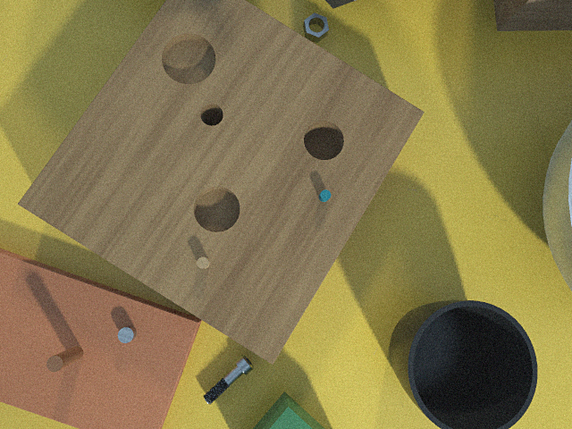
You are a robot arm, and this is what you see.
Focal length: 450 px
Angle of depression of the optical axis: 82 degrees
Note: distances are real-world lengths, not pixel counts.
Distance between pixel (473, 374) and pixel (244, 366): 12.1 cm
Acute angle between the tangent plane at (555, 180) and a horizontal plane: 80 degrees
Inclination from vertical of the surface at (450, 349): 90 degrees
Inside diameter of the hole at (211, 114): 1.1 cm
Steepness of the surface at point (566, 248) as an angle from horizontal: 83 degrees
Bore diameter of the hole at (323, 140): 2.0 cm
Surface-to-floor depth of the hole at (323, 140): 1.6 cm
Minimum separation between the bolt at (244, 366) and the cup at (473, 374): 7.0 cm
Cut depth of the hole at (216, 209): 0.8 cm
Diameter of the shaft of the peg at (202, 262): 0.5 cm
